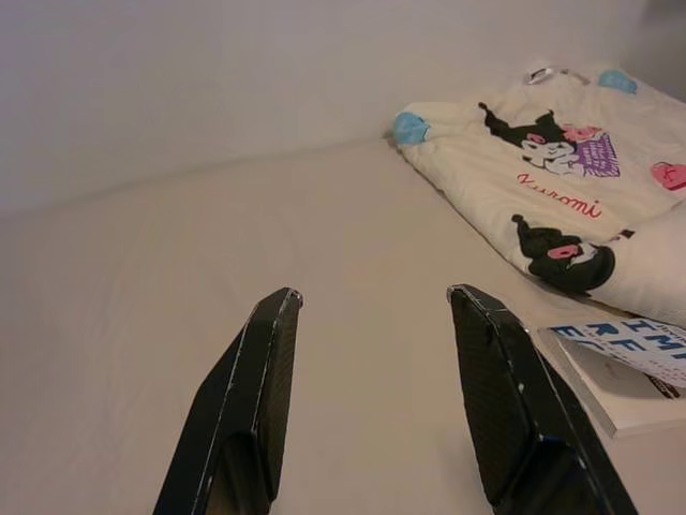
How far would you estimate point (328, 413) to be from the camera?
48.0 cm

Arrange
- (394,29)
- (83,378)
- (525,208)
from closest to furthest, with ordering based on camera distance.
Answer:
(83,378), (525,208), (394,29)

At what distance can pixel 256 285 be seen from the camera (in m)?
0.625

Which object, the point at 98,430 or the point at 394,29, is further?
the point at 394,29

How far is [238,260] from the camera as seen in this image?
66.8cm

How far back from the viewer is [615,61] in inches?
41.25

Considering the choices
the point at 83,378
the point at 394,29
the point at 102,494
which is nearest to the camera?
the point at 102,494

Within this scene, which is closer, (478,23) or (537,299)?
(537,299)

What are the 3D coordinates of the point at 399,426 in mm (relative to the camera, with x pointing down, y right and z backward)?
(180, 55, -467)

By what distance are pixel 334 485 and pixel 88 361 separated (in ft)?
1.147

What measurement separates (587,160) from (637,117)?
0.700ft

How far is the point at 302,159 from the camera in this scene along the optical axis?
0.865 metres

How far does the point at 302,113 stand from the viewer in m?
0.848

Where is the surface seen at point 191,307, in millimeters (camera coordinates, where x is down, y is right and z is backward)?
(70, -215, -603)

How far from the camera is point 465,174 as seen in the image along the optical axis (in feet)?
2.523

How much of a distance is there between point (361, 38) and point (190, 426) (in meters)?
0.858

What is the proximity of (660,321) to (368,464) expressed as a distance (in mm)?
436

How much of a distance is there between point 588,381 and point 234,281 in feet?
1.544

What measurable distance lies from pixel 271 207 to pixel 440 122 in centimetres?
37.7

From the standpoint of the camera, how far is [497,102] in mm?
924

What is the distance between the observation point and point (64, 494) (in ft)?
1.451

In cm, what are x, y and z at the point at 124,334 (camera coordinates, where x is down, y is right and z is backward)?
(10.2, -29.3, -57.6)
